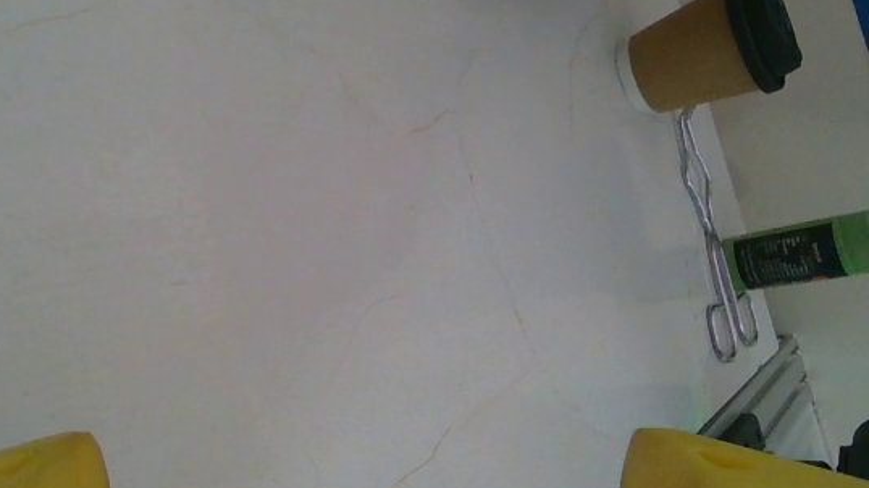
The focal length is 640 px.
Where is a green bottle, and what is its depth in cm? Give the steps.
Pixel: (813, 251)
Opposite edges: (795, 224), (806, 282)
Apparent span = √((806 - 795)² + (282 - 224)²) = 59 px
True span ≈ 4.7 cm
Distance = focal length · true span / apparent span = 640 · 4.7 / 59 = 51.0 cm
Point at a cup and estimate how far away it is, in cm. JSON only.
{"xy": [727, 46], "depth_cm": 42.2}
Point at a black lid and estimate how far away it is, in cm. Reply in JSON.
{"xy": [759, 18], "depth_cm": 40.8}
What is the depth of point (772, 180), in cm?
65.6
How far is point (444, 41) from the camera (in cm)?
33.2
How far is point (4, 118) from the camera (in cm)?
17.5
